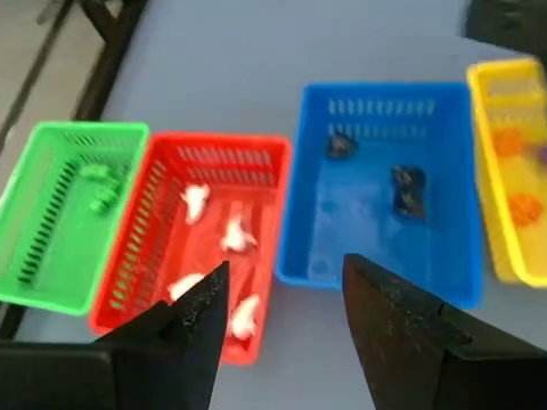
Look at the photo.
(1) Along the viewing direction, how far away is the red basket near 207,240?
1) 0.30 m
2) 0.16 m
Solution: 1
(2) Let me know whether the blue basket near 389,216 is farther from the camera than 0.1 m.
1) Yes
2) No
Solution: 1
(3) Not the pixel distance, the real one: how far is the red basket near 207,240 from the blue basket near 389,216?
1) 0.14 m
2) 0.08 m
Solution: 1
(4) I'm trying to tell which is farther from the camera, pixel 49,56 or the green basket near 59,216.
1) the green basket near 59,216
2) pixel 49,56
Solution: 2
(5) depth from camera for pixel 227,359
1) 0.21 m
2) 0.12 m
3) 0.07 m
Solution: 1
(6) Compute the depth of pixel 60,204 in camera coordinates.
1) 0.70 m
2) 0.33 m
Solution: 2
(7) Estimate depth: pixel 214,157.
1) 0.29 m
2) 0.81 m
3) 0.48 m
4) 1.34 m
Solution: 1
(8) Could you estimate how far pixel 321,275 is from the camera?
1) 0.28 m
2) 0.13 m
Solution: 1
